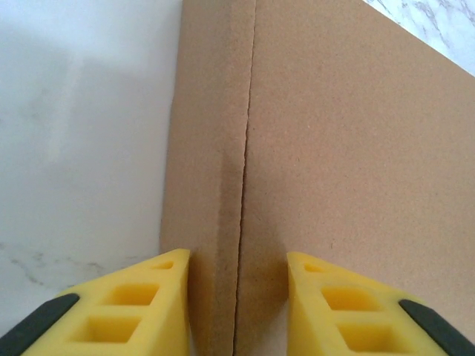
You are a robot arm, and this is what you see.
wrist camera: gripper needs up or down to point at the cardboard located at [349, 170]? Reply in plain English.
Pointing the TCP at the cardboard located at [349, 170] means moving it in the image up.

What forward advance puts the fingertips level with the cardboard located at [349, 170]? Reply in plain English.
Along the gripper's pointing direction, the cardboard located at [349, 170] lies ahead of the fingertips by 3.7 cm.

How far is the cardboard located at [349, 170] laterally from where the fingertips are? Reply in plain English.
To line the gripper up with the cardboard located at [349, 170], it needs to move 4.4 cm to the right.

